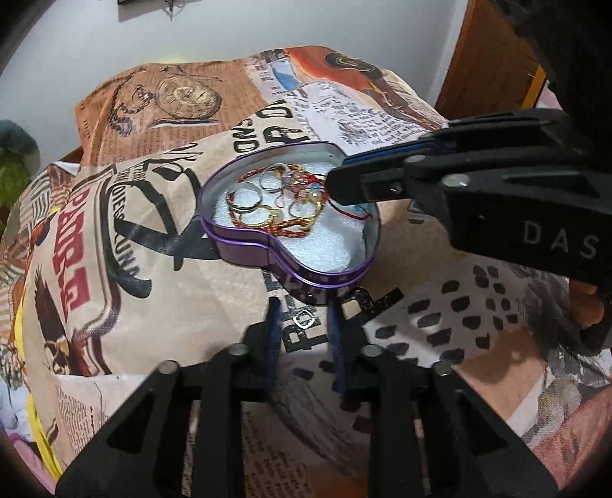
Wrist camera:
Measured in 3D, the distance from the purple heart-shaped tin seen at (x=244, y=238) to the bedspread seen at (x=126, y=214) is 9.6 cm.
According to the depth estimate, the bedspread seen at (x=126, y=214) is 12.6 cm from the camera.
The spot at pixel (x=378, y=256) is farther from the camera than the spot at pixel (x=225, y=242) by 2.5 cm.
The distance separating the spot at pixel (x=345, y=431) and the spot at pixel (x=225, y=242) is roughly 11.1 cm.
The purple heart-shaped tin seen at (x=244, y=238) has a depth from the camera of 11.2 cm.
